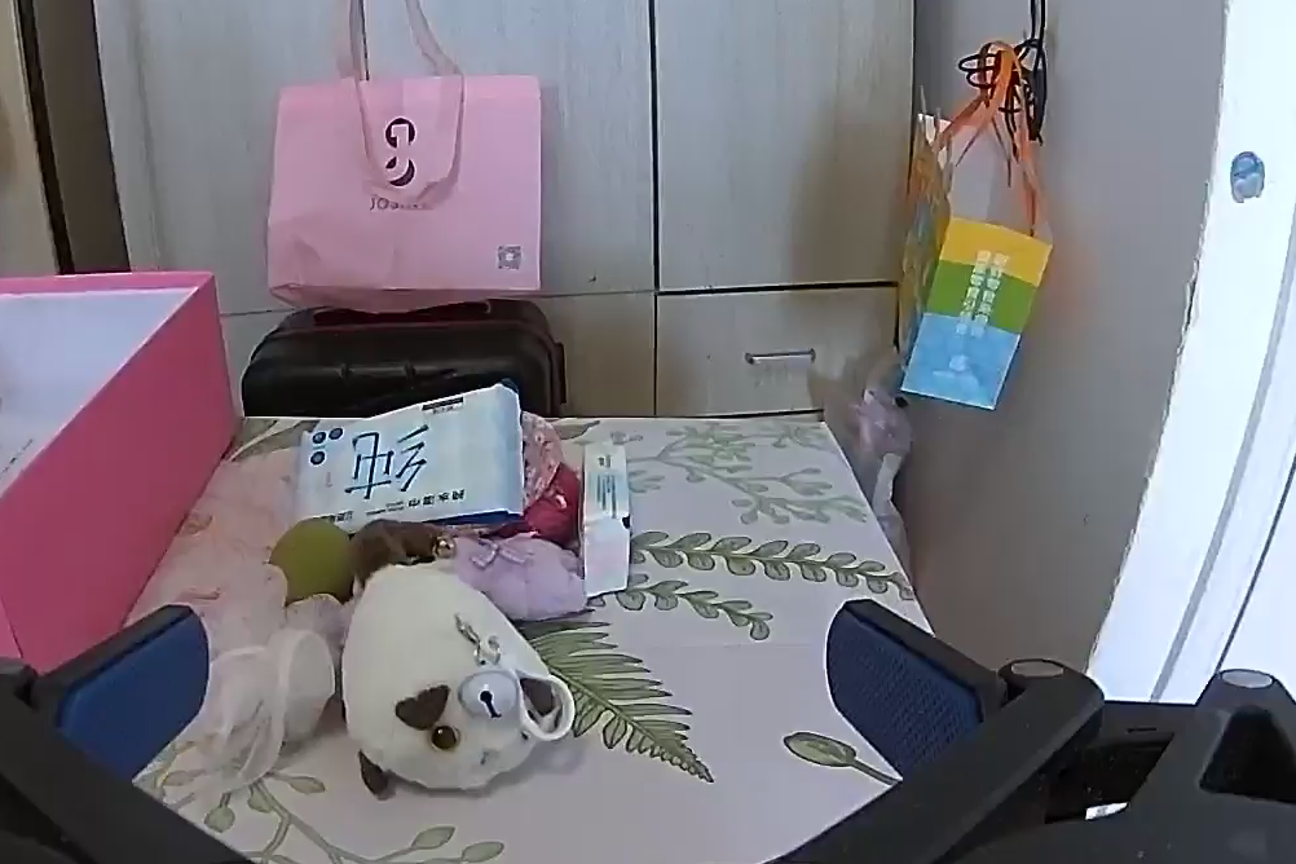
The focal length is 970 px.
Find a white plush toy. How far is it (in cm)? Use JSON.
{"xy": [449, 683], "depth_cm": 32.2}
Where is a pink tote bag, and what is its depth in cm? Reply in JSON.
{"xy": [406, 185], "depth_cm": 107.0}
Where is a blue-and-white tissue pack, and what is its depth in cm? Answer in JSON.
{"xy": [417, 470], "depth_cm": 46.2}
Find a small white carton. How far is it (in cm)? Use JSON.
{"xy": [607, 521], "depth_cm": 43.2}
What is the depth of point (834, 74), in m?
1.13
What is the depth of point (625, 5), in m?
1.10
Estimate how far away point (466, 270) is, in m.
1.06
